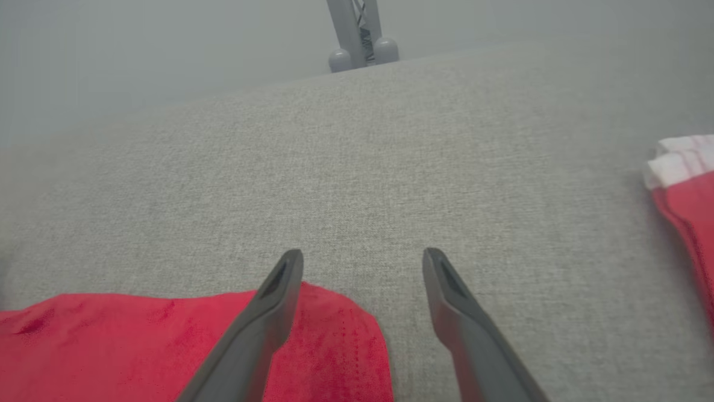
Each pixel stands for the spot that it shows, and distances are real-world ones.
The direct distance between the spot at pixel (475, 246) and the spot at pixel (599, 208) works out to 0.057 m.
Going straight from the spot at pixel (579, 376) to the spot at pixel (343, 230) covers 0.110 m.
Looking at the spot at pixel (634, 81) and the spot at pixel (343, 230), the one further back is the spot at pixel (634, 81).
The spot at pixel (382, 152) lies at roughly 0.177 m from the camera.
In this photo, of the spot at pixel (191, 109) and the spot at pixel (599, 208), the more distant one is the spot at pixel (191, 109).
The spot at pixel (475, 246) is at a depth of 0.128 m.
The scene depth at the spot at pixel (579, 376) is 0.094 m.
